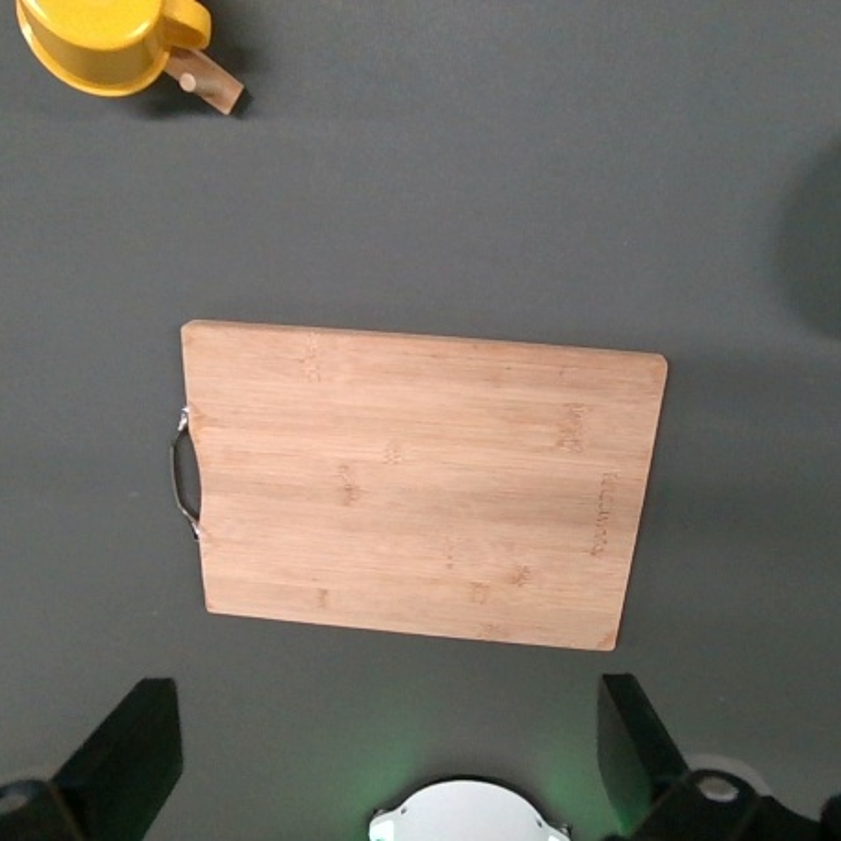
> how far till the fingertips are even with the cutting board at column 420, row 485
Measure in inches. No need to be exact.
14
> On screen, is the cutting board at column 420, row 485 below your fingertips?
no
